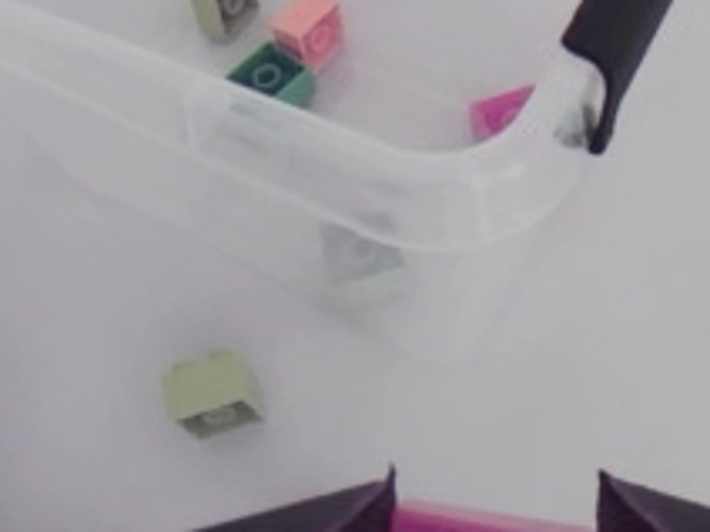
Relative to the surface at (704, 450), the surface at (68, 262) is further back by 86 millimeters.
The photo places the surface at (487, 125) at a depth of 326 millimeters.
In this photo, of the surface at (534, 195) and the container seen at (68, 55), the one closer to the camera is the surface at (534, 195).
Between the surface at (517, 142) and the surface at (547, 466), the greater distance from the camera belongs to the surface at (547, 466).
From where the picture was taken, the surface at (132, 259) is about 348 millimeters away.
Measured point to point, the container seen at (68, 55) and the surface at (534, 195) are 113 millimeters apart.
